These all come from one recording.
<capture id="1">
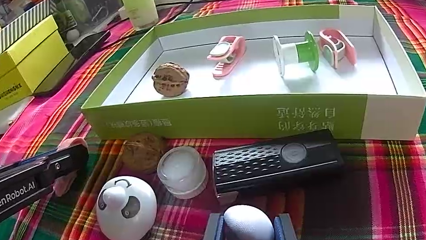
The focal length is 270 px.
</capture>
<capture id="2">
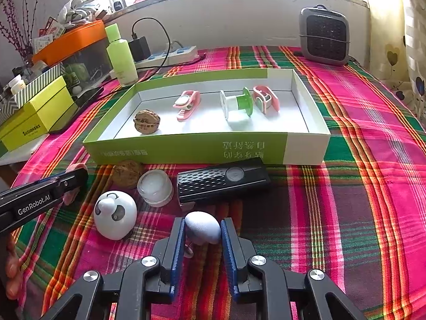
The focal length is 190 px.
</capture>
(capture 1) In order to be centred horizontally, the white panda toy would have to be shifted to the right.
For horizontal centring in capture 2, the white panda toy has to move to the right.
